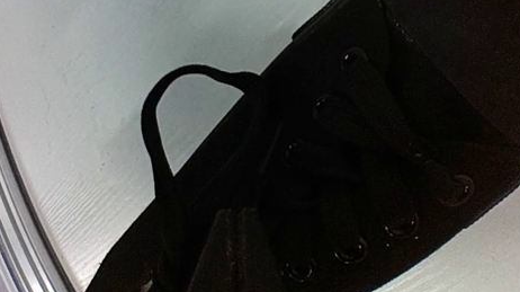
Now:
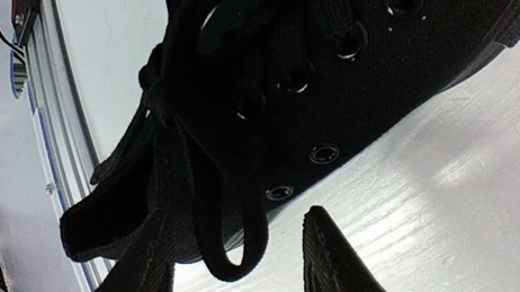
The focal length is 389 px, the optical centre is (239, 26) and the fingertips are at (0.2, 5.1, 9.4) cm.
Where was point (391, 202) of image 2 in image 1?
out of view
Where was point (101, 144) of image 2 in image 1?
[48, 220]
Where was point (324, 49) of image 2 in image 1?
[326, 251]
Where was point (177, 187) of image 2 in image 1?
out of view
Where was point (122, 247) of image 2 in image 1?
out of view
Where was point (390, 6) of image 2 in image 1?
[389, 228]
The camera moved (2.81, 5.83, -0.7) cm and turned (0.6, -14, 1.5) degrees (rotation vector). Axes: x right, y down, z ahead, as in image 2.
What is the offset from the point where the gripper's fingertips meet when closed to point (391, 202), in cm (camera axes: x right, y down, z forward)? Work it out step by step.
Match in image 1: out of view, so can't triangulate
Depth ≈ 12.1 cm
Right of the camera ≈ 5.4 cm
Down from the camera ≈ 6.2 cm
From the fingertips = (right, down, depth) − fingertips = (5.4, 6.2, 12.1) − (0.2, 5.1, 9.4) = (5.2, 1.1, 2.7) cm
Between the fingers? no
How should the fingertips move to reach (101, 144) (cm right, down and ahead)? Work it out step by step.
Match in image 1: (48, 220)
Lens distortion: too large to triangulate
Depth ≈ 27.4 cm
Right of the camera ≈ -10.5 cm
Down from the camera ≈ 9.0 cm
From the fingertips = (right, down, depth) − fingertips = (-10.5, 9.0, 27.4) − (0.2, 5.1, 9.4) = (-10.7, 3.9, 18.0) cm
Between the fingers? no
